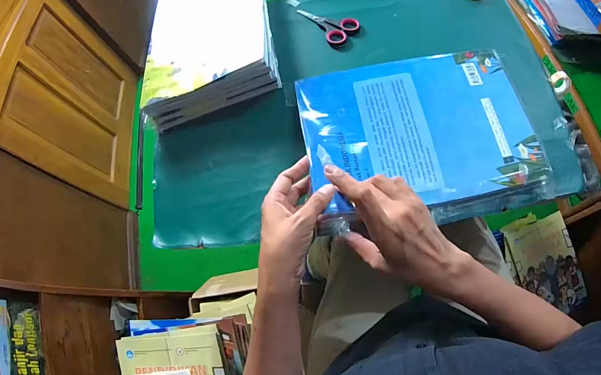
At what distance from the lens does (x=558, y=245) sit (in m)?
0.76

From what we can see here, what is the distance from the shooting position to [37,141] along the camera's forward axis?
0.87 meters

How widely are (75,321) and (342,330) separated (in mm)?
597

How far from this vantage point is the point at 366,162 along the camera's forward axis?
1.309ft

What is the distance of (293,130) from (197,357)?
0.39 metres

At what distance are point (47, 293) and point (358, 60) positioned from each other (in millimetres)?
752

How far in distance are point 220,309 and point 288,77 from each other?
0.54m

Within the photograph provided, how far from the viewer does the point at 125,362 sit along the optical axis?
0.50 meters

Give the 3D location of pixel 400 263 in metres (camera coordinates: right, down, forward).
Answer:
(0.093, 0.070, 0.303)

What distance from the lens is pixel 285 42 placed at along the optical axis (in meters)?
0.49

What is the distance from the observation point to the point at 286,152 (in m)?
0.45

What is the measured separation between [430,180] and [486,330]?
184 millimetres

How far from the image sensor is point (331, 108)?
1.410 feet

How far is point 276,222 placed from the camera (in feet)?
1.08

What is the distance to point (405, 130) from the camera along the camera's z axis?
0.41 metres

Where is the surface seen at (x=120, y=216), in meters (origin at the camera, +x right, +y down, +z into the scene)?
(-0.703, 0.115, 1.204)

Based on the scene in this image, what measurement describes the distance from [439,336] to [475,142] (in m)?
0.23

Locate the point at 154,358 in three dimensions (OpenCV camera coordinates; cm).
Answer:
(-25.3, 29.6, 50.2)
